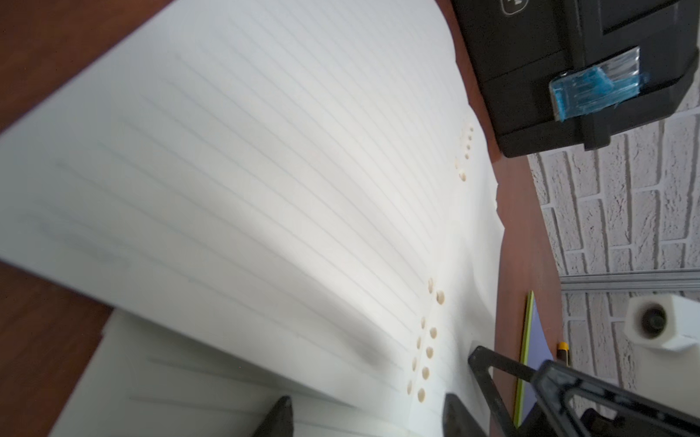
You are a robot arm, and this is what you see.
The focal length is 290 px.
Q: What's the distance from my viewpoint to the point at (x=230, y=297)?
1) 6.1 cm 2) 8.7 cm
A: 2
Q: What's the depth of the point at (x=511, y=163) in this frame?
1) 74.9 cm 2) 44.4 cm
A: 2
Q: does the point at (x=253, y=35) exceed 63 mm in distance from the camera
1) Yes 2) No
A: 1
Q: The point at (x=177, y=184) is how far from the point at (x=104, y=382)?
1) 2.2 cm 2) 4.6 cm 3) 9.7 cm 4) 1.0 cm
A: 2
